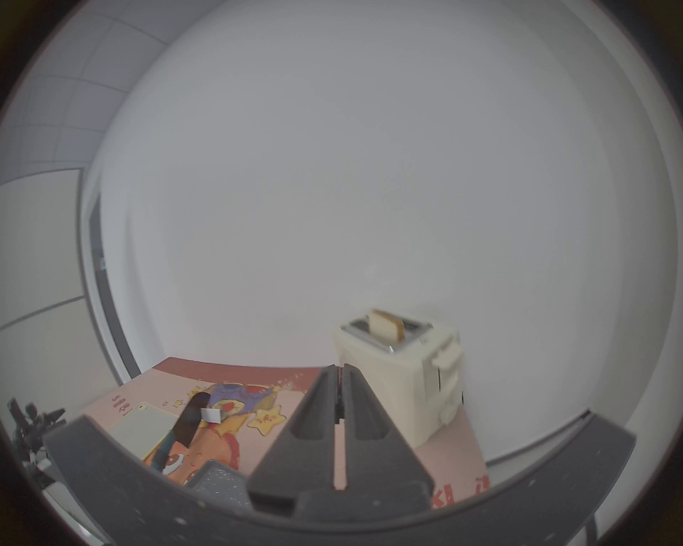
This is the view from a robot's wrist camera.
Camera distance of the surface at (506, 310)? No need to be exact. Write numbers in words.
thirty-six centimetres
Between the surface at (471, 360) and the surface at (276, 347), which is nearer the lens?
the surface at (471, 360)
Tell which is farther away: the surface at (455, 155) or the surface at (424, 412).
the surface at (455, 155)
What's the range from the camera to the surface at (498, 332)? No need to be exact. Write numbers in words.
thirty-seven centimetres
